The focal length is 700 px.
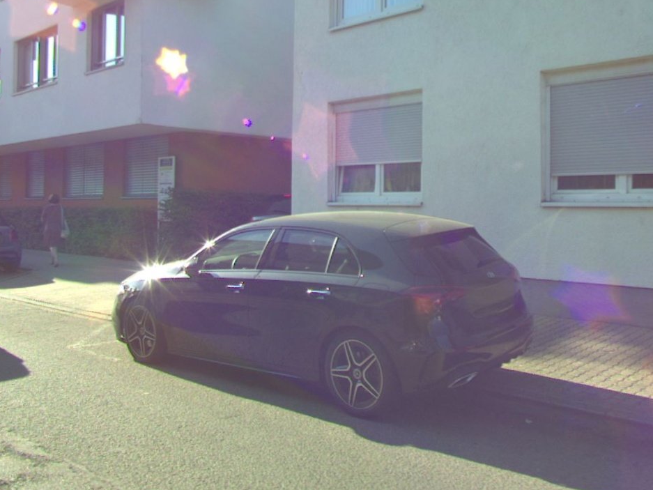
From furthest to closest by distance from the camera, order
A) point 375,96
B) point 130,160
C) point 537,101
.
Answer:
point 130,160
point 375,96
point 537,101

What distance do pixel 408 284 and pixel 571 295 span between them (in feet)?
12.4

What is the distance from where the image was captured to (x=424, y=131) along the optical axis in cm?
965

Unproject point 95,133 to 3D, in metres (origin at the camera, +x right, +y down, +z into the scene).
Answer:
(-5.52, -2.62, 16.81)

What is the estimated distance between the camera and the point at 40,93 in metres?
19.7

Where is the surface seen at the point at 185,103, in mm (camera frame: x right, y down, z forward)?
(-3242, -3178, 16010)

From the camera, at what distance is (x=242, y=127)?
56.2 feet

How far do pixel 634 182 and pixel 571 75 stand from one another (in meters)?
1.44

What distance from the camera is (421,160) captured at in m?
9.87

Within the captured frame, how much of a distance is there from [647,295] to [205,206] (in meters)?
11.2

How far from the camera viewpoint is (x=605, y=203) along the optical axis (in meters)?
8.06

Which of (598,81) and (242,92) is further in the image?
(242,92)

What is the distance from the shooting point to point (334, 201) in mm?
11181

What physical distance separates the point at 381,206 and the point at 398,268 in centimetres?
546

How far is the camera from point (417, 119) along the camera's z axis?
388 inches

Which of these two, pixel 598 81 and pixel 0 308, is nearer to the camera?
pixel 598 81

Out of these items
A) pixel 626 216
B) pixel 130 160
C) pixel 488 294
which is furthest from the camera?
pixel 130 160

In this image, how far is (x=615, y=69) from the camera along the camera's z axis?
25.0 ft

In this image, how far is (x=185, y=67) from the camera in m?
16.0

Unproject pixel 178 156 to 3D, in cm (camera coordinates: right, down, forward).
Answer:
(-358, -211, 1693)

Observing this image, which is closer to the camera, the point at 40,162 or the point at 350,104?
the point at 350,104

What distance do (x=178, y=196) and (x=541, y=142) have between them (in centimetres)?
1060

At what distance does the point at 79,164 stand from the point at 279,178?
21.5 ft
